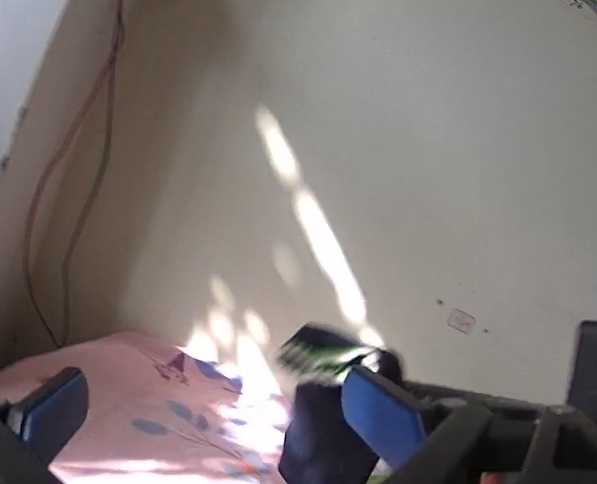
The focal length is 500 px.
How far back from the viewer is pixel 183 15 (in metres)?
0.648

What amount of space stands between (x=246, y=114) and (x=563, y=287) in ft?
1.626

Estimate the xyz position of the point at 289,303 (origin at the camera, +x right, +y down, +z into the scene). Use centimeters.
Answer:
(-1.1, 8.0, 65.2)

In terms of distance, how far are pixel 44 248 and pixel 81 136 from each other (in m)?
0.175

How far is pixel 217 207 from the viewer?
653mm

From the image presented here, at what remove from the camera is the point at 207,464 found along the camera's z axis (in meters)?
0.442

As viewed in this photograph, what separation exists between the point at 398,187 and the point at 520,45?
28.1cm

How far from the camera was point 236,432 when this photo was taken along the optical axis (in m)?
0.536

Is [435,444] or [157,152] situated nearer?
[435,444]

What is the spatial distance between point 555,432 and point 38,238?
27.34 inches

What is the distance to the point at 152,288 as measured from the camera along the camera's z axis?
66.2 centimetres

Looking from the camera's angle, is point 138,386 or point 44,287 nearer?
point 138,386

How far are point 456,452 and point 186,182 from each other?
2.009 ft

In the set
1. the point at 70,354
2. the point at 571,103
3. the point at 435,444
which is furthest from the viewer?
the point at 571,103

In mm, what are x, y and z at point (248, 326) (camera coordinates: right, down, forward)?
(-66, 113, 656)

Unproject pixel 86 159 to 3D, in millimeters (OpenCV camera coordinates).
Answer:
(-300, -121, 660)

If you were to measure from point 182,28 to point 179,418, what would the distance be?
0.520 m

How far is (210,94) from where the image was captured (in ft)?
2.129

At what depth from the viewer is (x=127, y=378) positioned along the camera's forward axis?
53.2cm

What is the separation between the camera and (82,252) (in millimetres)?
666

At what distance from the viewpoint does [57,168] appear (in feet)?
2.058

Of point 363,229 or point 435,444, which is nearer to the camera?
point 435,444

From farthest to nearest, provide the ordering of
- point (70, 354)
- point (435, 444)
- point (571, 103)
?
point (571, 103) > point (70, 354) > point (435, 444)
